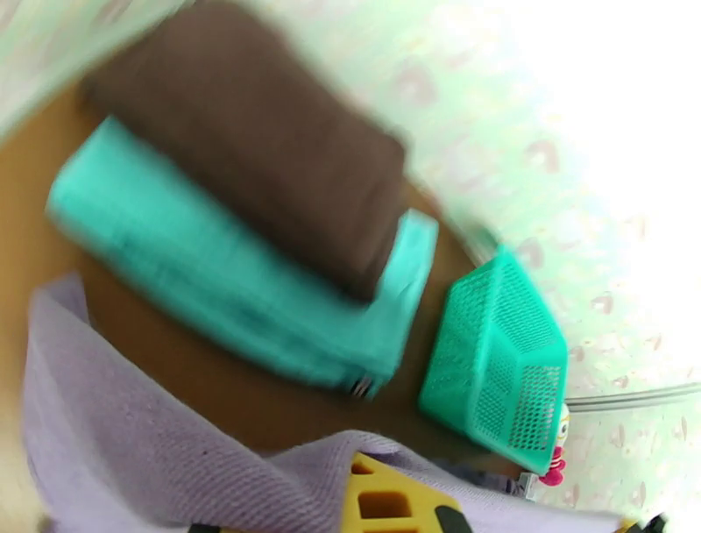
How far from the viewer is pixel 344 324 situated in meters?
0.354

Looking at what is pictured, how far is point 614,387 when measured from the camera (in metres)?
0.675

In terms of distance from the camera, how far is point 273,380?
13.16 inches

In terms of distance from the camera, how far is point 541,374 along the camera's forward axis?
2.001 ft

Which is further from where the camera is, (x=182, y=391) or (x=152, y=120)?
(x=182, y=391)

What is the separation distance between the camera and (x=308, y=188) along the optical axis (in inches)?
12.92

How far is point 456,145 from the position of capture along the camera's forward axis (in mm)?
446

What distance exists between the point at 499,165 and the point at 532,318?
0.270 metres

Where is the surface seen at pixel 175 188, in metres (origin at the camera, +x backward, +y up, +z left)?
(-0.280, 0.073, 0.132)

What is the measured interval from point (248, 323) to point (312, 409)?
4.58 inches

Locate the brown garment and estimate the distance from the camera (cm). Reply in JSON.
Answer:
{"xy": [253, 167], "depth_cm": 30.2}

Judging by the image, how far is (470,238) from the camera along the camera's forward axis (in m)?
0.564

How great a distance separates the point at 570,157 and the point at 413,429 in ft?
1.324

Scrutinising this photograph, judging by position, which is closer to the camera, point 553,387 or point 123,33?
point 123,33

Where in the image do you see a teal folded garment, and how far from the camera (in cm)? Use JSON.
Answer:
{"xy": [218, 289], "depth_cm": 28.9}

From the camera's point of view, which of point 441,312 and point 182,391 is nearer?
point 182,391

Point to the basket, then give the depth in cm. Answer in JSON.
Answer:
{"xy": [499, 367], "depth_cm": 59.5}

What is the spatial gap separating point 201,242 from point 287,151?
0.114m

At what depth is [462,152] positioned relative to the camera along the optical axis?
451mm

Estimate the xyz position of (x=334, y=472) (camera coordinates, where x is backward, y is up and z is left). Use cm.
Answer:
(-7.5, -4.4, 0.0)
